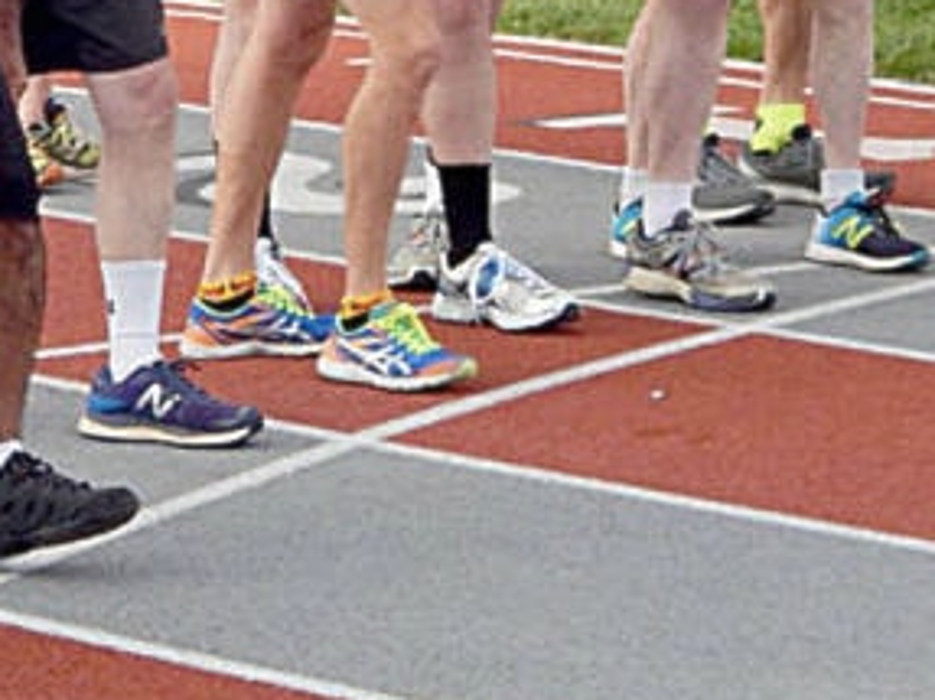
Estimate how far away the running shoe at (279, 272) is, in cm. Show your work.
Edge pixels: (259, 237), (306, 315)
Real size across the line of sight ≈ 19.9 cm
Size in pixels = √((306 - 259)² + (315 - 237)²) = 91 px
Focal length ≈ 3760 px
Distance = focal length · real size / size in pixels = 3760 · 19.9 / 91 = 822.2 cm
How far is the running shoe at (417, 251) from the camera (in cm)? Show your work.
Edge pixels: (426, 208), (417, 294)
Real size across the line of sight ≈ 20.1 cm
Size in pixels = √((426 - 417)² + (294 - 208)²) = 86 px
Distance = focal length · real size / size in pixels = 3760 · 20.1 / 86 = 878.8 cm
